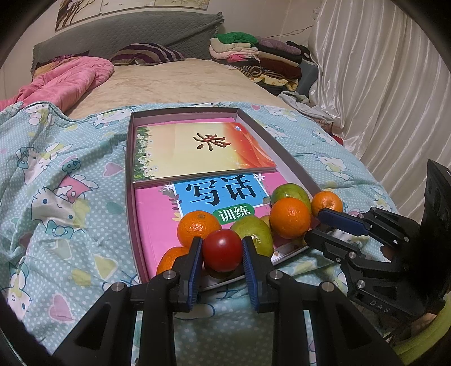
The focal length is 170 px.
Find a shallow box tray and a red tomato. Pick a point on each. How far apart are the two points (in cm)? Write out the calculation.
Shallow box tray: pixel (128, 158), depth ≈ 18.9 cm
Red tomato: pixel (223, 250), depth ≈ 10.5 cm
Offset across the image ≈ 14.4 cm
Depth offset = 18.9 - 10.5 = 8.4 cm
Total distance = √(offset across the image² + depth offset²) = √(14.4² + 8.4²) = 16.7 cm
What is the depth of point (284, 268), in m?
0.142
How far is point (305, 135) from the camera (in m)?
0.397
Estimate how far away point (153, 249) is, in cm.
14.7
